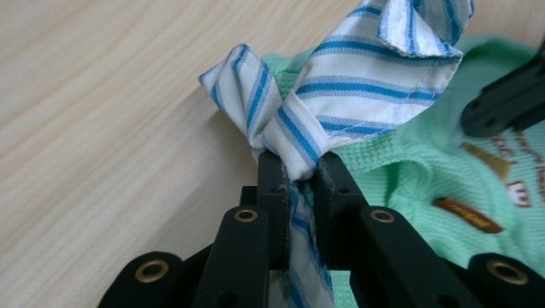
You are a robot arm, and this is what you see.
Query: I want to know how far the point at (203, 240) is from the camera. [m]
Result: Its depth is about 0.137m.
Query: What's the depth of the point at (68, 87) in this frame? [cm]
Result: Estimated at 15.8cm.
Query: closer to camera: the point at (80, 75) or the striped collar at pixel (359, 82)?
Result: It's the striped collar at pixel (359, 82).
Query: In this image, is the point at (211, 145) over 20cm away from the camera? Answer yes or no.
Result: no
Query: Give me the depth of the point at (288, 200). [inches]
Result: Around 3.3in.
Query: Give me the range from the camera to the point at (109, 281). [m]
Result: The depth is 0.126m.
